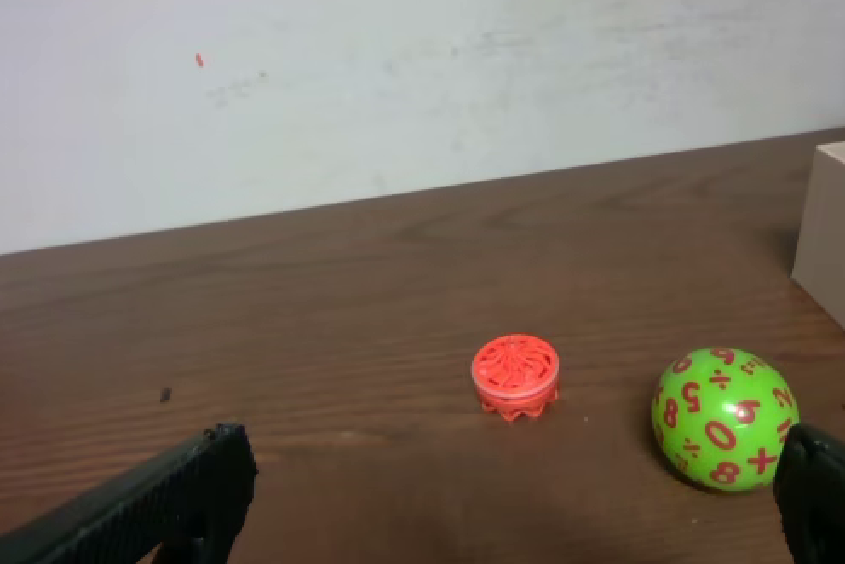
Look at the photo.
gripper tip distance to the ball at 726,411 ... 17 centimetres.
the orange disc at 513,367 camera range ... 32 centimetres.
